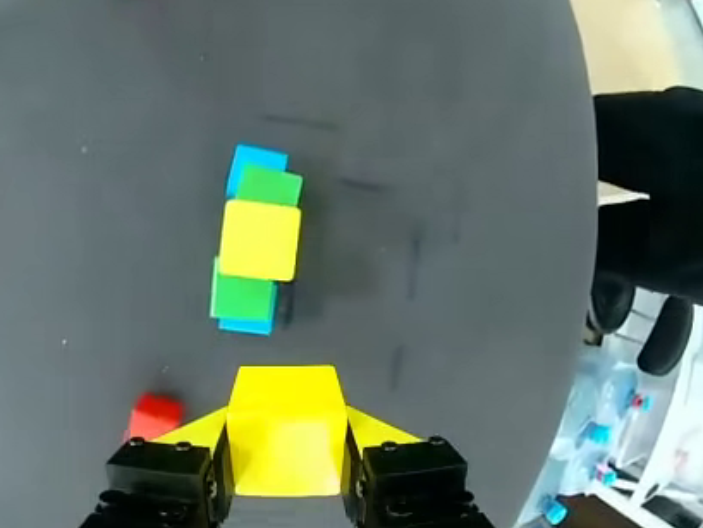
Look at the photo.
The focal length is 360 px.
Compared with the red cube @ x=157, y=413, does the yellow cube @ x=260, y=236 have more room between it and the photo's bottom edge? Format: JSON

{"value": "yes"}

Sliding a ruler held flat across the picture from its bottom edge upward, which of the yellow cube @ x=260, y=236 or the red cube @ x=157, y=413 does the ruler reach first? Format: JSON

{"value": "the red cube"}

To make the yellow cube @ x=260, y=236 as far from the camera as the red cube @ x=157, y=413, which way would the yellow cube @ x=260, y=236 need to move, toward the camera or away from the camera? Format: JSON

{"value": "away from the camera"}

